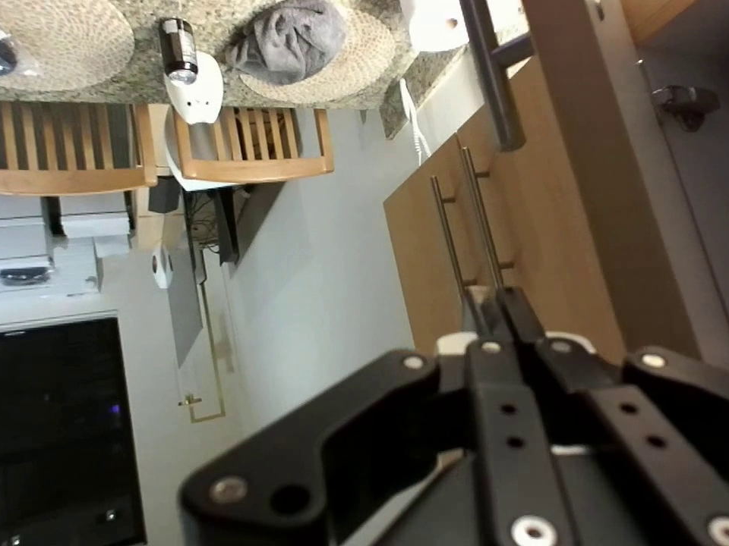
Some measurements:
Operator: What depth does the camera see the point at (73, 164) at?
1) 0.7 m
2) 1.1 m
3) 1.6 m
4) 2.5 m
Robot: 3
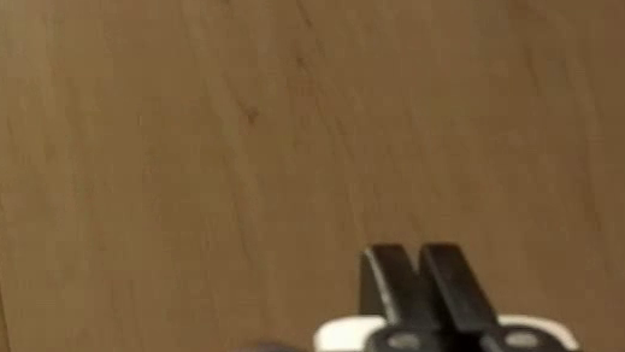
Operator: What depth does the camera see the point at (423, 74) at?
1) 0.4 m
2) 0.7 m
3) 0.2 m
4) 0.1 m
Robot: 1
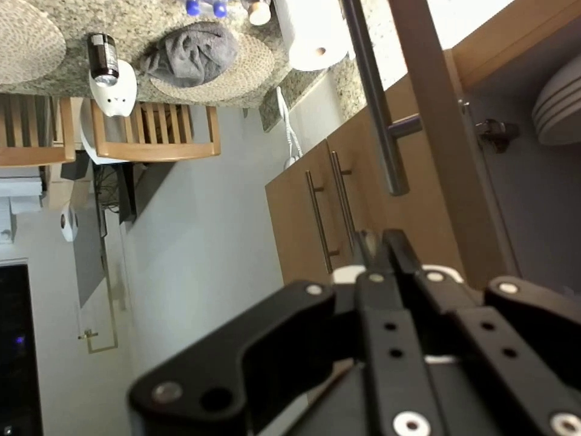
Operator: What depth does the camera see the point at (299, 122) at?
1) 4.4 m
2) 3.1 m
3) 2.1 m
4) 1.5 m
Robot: 4
